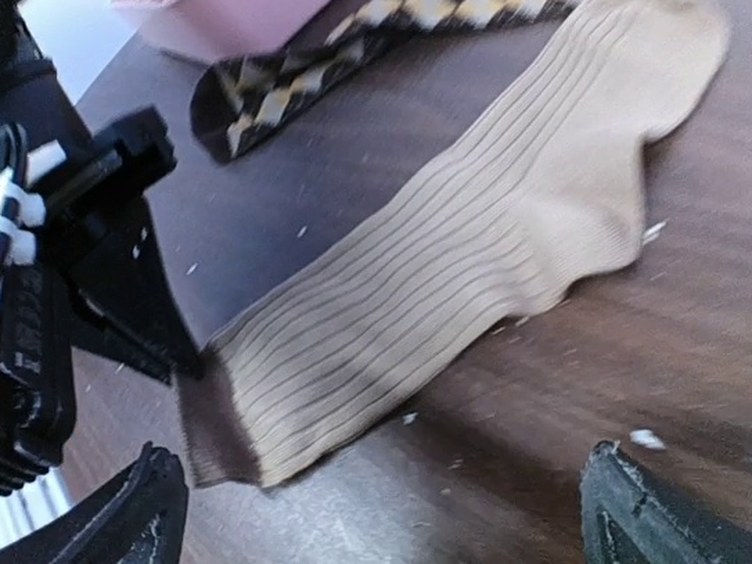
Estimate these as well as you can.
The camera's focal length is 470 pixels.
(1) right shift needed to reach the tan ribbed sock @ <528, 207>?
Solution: Yes.
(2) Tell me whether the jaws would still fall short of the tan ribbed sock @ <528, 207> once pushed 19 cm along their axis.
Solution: No.
